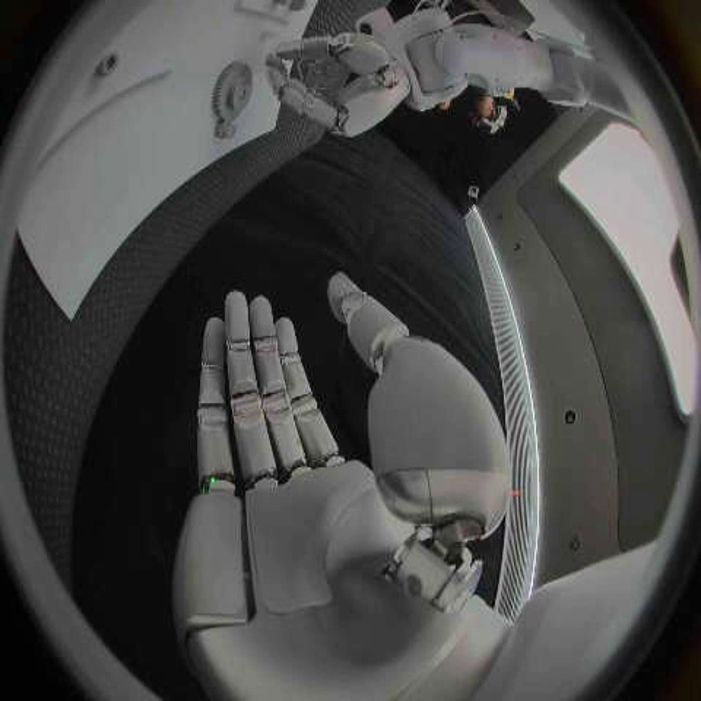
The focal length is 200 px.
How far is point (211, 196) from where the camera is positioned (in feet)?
0.71

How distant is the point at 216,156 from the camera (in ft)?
0.59

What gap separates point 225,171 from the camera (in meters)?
0.22

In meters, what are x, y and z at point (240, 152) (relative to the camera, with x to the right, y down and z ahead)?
(-0.165, -0.249, 0.223)

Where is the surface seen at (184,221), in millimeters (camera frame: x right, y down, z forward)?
(-214, -137, 187)

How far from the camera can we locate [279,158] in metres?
0.38

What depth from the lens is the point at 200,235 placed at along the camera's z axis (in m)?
0.24

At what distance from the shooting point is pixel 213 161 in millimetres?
180

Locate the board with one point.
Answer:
(132, 177)

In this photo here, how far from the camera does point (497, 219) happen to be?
1.95 m

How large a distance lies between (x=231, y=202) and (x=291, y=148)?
0.812 feet

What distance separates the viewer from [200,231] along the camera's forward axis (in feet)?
0.78
